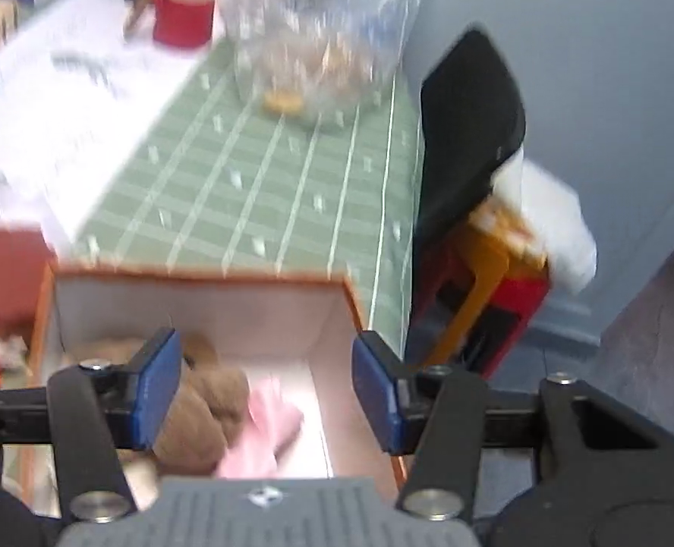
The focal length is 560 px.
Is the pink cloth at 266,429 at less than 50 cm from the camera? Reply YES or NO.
YES
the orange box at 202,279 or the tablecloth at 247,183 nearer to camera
orange box
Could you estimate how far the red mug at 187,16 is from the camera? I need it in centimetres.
74.8
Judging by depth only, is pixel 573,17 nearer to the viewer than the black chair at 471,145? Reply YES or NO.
NO
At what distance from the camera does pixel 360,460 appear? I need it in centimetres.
38.9
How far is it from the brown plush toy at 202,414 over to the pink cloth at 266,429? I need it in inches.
2.8
